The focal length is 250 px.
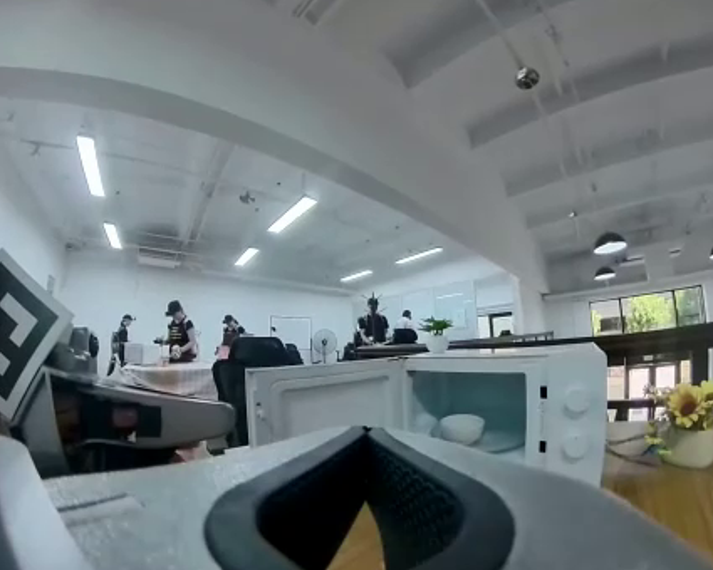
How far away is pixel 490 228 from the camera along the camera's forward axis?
330.4 centimetres

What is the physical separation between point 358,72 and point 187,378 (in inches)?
138.86

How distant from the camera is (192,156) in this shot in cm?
293.8

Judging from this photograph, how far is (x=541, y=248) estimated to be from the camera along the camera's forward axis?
542.9 cm

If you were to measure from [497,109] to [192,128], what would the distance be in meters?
3.40

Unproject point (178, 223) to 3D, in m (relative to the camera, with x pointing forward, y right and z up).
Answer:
(4.581, -3.581, 1.282)

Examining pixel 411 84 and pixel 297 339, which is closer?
pixel 411 84

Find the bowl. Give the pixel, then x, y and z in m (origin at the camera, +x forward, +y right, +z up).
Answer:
(462, 428), at (0.485, 0.234, -0.317)

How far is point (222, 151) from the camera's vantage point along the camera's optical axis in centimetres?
292.3

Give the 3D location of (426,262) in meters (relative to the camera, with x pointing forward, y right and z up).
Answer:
(5.854, 1.651, 0.548)

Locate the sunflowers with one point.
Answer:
(692, 408)

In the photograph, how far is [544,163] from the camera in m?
3.47

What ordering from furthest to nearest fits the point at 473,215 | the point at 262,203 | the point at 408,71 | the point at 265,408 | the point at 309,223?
the point at 309,223
the point at 262,203
the point at 473,215
the point at 408,71
the point at 265,408

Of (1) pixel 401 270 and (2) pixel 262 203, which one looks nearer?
(2) pixel 262 203

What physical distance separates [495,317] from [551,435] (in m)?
5.43

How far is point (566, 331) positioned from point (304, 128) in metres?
6.72

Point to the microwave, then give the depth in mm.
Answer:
(572,409), 293 mm

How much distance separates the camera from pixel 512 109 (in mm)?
2652

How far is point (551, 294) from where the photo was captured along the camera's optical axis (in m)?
5.30

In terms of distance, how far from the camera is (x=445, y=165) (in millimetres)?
2639
